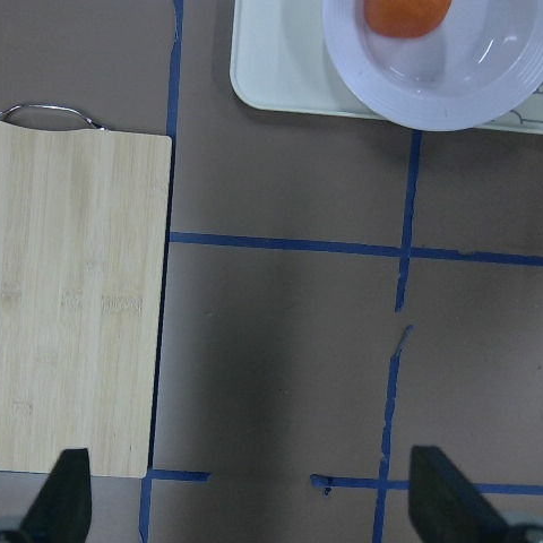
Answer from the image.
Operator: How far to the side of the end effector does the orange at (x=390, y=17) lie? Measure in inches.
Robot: right 5.7
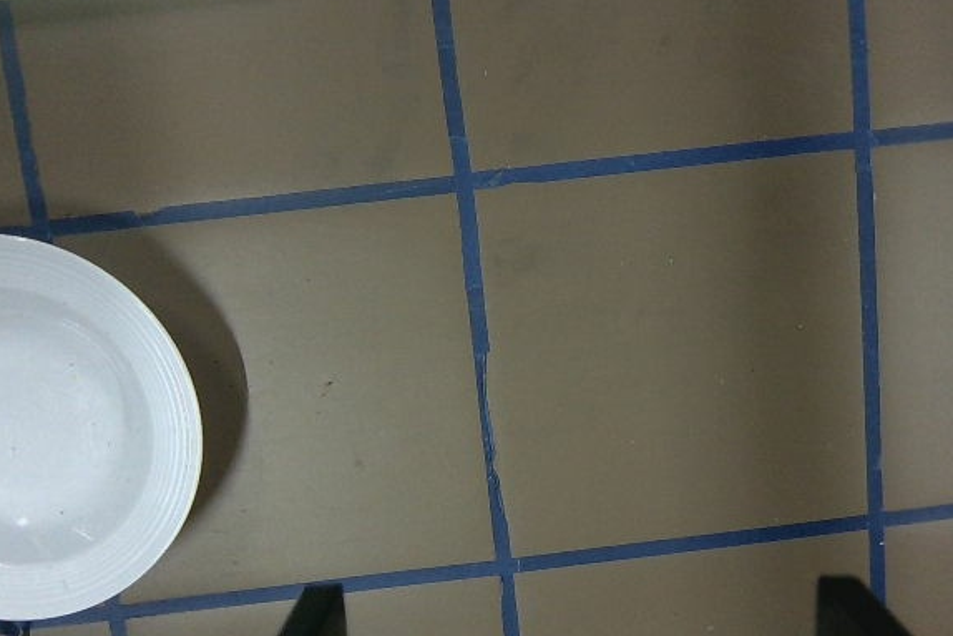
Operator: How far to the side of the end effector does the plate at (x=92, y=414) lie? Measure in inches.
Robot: left 10.5
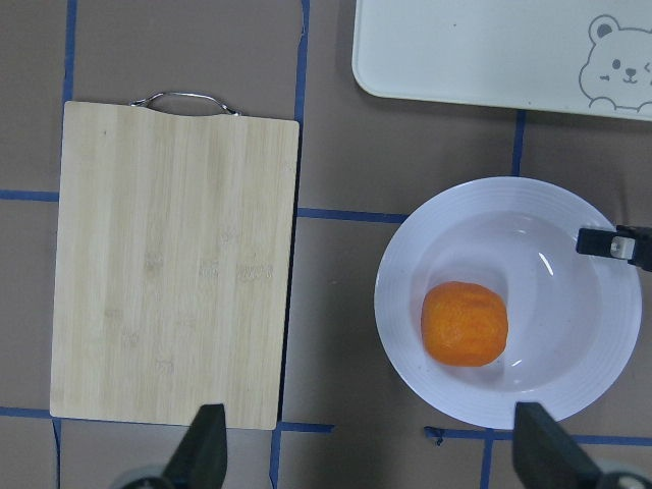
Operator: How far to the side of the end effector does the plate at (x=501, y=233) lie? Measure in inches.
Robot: right 6.5
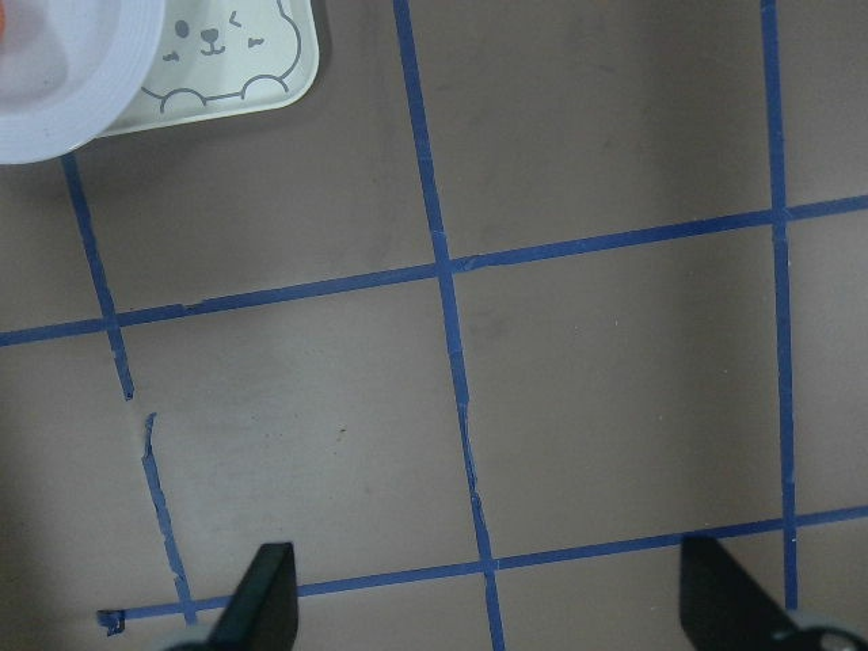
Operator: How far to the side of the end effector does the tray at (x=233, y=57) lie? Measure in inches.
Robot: left 5.8
